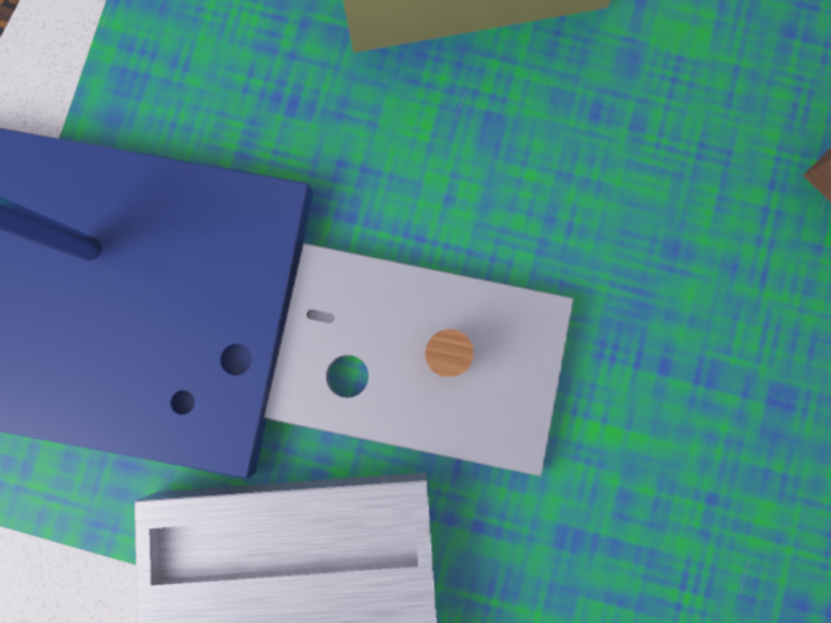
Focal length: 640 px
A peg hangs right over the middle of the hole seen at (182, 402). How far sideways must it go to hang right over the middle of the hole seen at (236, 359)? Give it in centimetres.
2.6 centimeters
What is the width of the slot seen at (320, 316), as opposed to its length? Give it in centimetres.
0.4 centimeters
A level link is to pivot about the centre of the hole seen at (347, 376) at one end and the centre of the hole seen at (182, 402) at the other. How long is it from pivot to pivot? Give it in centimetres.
6.4 centimeters
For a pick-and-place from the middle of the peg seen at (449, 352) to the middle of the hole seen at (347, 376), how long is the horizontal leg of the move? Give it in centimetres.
4.1 centimeters
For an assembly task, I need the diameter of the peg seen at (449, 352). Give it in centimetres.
1.8 centimeters
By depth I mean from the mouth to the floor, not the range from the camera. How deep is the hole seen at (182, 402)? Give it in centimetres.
0.6 centimeters
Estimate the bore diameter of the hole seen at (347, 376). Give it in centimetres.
1.7 centimeters
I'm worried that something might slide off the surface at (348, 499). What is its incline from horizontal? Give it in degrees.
0 degrees
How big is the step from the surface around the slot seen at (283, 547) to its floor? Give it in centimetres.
0.8 centimeters
